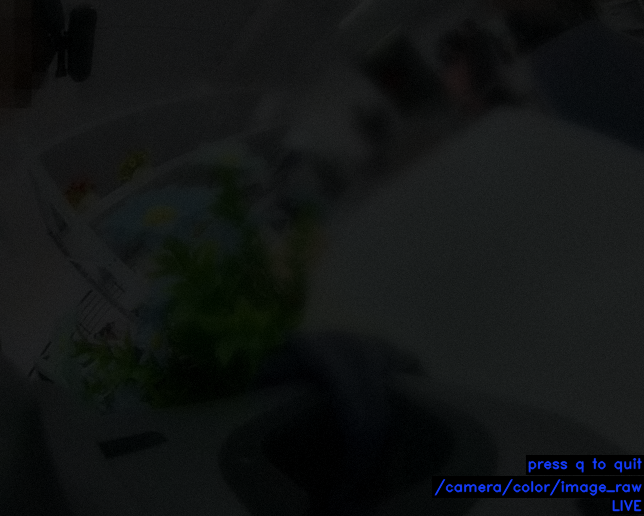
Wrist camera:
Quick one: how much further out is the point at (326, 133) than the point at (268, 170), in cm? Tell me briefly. I'd say 355.1 cm.
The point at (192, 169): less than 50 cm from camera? no
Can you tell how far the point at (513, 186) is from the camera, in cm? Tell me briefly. 15.9 cm, roughly.
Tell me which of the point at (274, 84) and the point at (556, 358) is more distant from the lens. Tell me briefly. The point at (274, 84).
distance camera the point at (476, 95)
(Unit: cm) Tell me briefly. The camera is 96.4 cm from the point at (476, 95).
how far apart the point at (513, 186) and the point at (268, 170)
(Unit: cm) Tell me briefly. Roughly 183.4 cm.
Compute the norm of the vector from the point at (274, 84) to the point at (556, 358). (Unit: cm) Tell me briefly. roughly 498.6 cm
